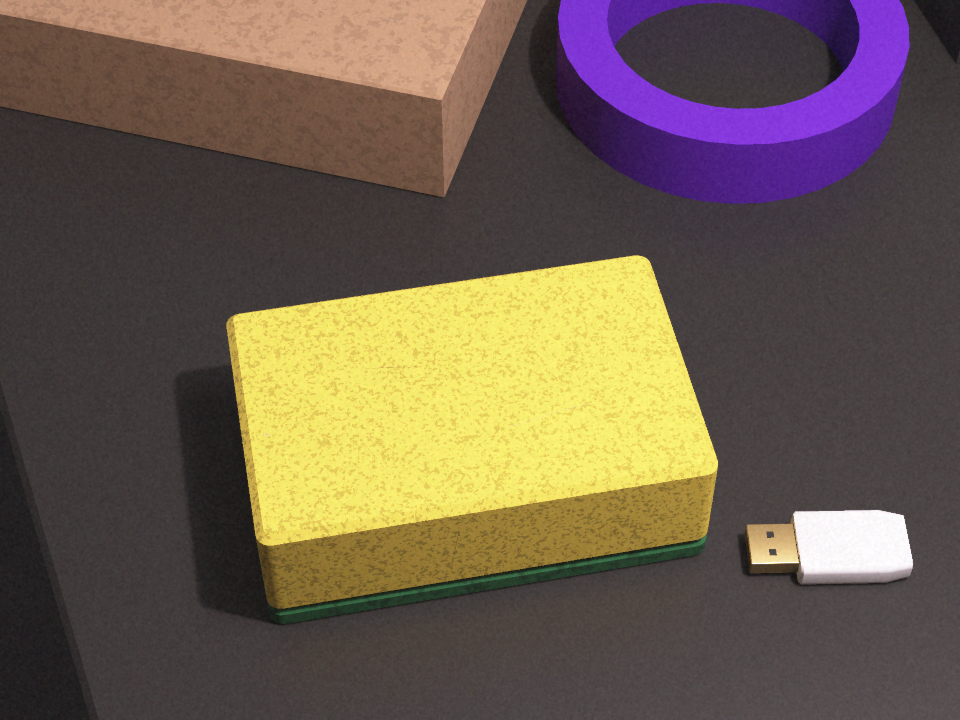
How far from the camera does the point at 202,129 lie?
554mm

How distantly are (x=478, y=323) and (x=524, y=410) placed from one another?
30 millimetres

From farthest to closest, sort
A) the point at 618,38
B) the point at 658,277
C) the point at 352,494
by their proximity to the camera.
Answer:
the point at 618,38 > the point at 658,277 > the point at 352,494

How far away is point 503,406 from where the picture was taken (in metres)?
0.450

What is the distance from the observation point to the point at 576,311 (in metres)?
0.469

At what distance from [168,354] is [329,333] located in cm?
6.6

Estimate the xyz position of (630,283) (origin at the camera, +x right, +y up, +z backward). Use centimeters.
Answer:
(3.9, 2.0, -47.5)

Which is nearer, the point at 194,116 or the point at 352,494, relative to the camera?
the point at 352,494

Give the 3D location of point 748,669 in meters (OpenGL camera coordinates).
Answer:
(0.065, -0.075, -0.446)

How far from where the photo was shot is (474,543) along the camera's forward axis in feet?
1.452

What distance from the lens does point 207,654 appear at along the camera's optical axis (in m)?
0.450

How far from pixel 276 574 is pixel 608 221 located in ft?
0.533

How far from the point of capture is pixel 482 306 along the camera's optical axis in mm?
470

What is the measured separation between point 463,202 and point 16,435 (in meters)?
0.146

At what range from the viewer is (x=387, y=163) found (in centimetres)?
54.2

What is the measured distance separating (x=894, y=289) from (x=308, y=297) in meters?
0.165

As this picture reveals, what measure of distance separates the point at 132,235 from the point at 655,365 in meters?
0.169

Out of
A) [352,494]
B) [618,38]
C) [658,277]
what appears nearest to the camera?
[352,494]

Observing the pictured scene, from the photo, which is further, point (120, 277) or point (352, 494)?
point (120, 277)

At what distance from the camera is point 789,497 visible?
47.8 cm

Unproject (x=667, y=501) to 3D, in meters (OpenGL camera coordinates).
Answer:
(0.045, -0.034, -0.445)

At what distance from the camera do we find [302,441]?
0.444 metres
